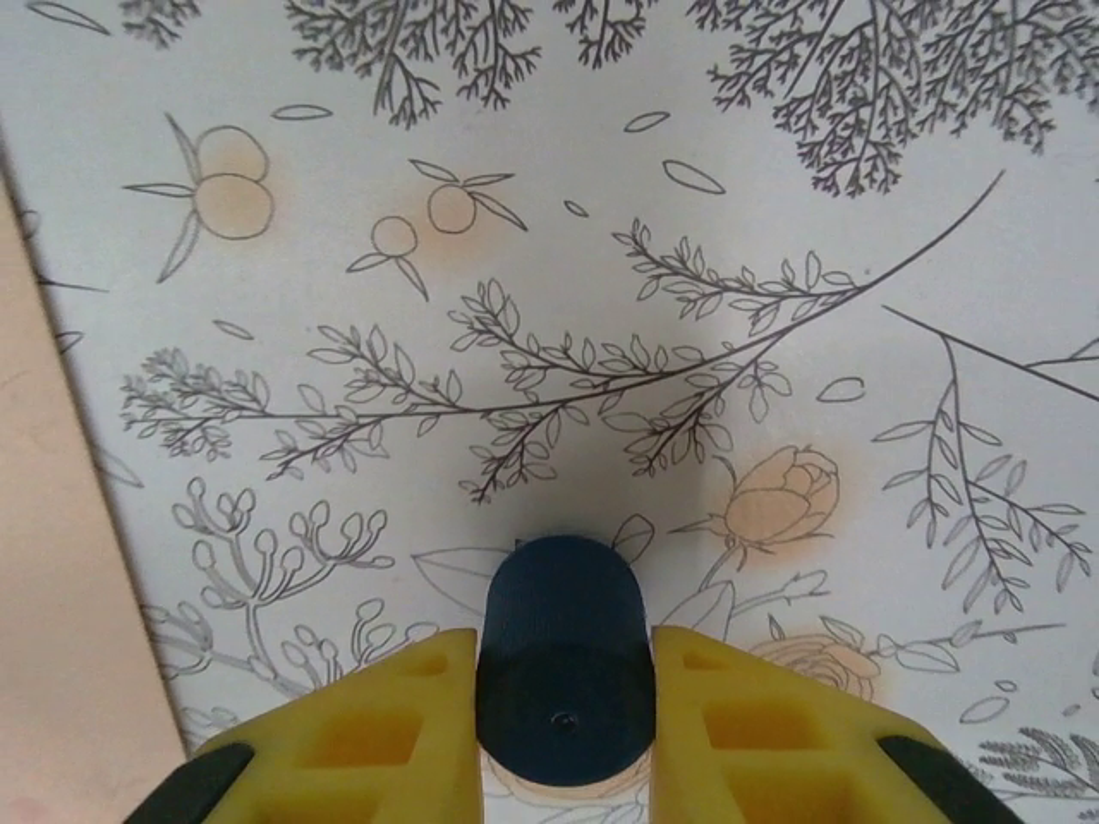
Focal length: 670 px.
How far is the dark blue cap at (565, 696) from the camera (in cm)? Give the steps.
Real size ≈ 3.5 cm
Endpoints: (565, 536), (565, 785)
Apparent size = 785 - 536 = 249 px
Distance = focal length * real size / apparent size = 670 * 3.5 / 249 = 9.4 cm
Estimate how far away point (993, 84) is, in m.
0.086
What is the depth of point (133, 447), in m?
0.105
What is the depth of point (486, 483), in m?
0.106
